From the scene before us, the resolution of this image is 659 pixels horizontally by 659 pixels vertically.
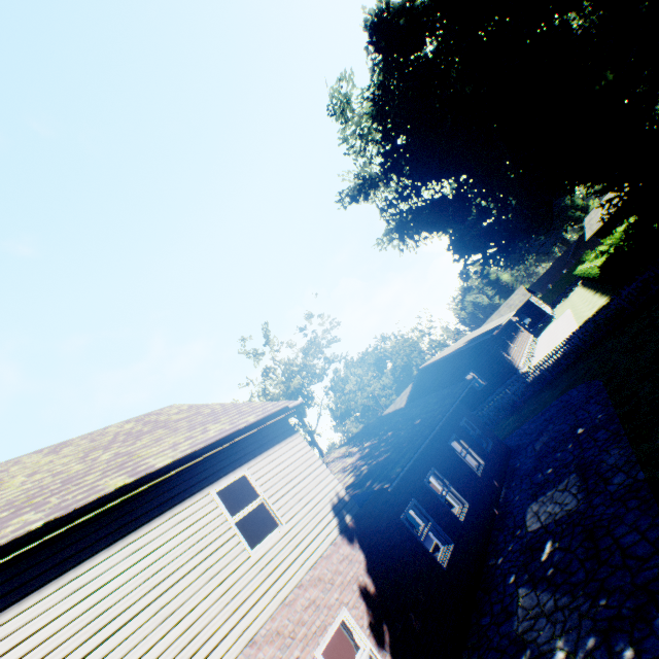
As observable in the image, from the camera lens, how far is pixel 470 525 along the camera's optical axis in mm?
10438

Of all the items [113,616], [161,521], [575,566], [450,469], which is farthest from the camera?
[450,469]

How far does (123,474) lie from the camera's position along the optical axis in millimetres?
6715

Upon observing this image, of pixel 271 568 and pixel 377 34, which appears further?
pixel 377 34

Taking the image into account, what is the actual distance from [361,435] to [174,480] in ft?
37.5

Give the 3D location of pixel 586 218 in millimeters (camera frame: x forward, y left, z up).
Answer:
(46000, -35866, 15453)

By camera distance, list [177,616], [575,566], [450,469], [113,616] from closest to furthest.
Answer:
[113,616] → [177,616] → [575,566] → [450,469]

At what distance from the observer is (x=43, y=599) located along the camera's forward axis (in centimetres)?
478

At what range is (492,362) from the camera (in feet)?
87.5

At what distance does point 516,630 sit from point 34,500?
972cm

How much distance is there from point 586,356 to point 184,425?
20640 mm

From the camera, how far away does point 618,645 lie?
4.83 metres

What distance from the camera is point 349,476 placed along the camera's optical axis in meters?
10.7

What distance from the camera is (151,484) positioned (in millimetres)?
6520

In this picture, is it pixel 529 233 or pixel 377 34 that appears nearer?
pixel 377 34

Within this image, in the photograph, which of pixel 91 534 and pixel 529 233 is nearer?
pixel 91 534

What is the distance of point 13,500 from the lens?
6.44 meters

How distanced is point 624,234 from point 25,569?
47172 millimetres

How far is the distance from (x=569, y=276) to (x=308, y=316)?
69777 millimetres

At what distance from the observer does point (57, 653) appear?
448cm

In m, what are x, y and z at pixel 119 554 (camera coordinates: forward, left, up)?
(5.59, 3.55, -3.82)

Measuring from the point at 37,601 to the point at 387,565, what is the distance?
6.70 m

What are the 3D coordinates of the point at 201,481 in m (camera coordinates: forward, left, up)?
(7.20, 2.80, -3.32)
